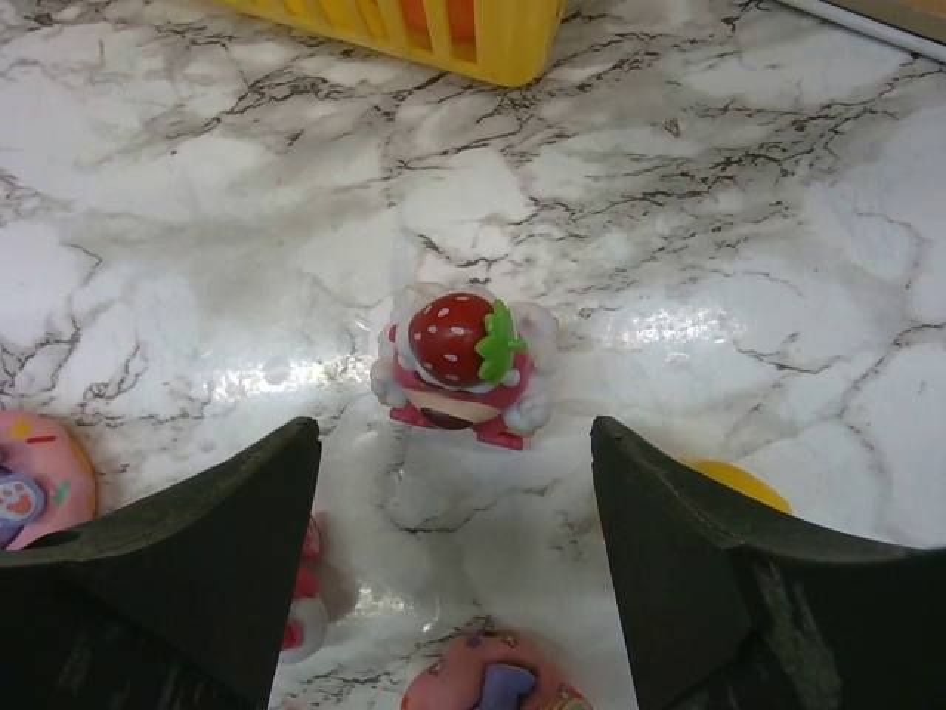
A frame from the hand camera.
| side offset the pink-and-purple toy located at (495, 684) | 1.1 centimetres right |
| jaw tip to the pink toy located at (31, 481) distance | 13.6 centimetres |
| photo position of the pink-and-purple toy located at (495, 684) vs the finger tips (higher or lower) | lower |
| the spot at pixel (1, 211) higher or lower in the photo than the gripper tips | higher |
